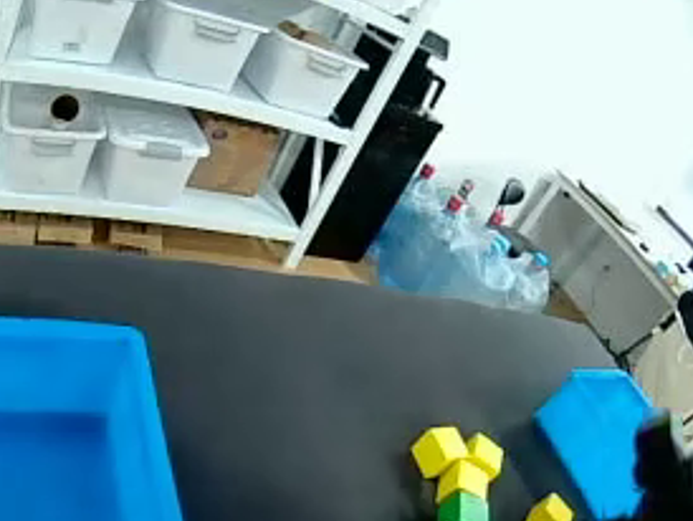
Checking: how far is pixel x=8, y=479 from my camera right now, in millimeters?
Approximately 229 mm

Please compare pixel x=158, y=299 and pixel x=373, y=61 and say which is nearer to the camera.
Pixel x=158, y=299

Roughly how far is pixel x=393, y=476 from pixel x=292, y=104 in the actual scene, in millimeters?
Approximately 1362 mm

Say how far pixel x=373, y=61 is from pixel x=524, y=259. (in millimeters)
Approximately 987 mm

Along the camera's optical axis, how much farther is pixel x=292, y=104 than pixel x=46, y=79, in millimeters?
Approximately 415 mm

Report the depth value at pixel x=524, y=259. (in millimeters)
Approximately 2141 mm

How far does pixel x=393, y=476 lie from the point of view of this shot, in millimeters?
Approximately 381 mm

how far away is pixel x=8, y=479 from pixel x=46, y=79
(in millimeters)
Approximately 1236 mm

